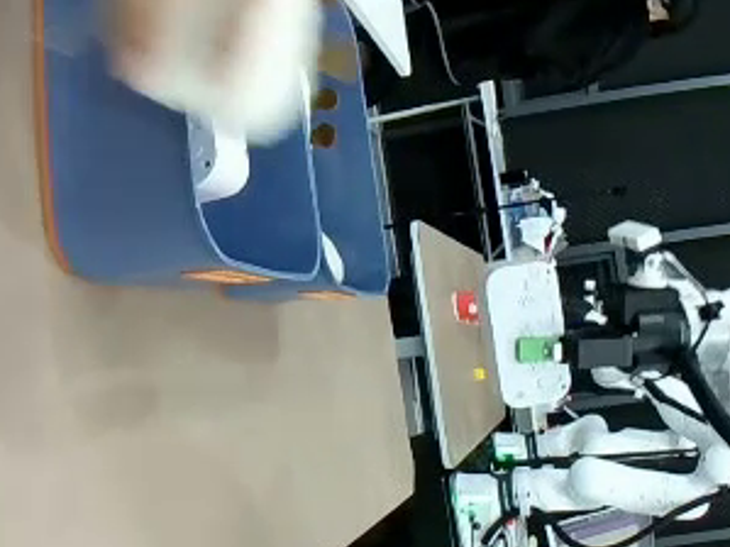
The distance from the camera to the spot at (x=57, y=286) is 1.5 feet.
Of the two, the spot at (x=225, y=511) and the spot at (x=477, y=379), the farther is the spot at (x=477, y=379).
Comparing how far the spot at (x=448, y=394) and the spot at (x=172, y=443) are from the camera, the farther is the spot at (x=448, y=394).
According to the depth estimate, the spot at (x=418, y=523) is 6.4 feet from the camera.
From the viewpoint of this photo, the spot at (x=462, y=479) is 6.9 feet away.
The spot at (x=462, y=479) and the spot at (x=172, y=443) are 5.4 feet apart.
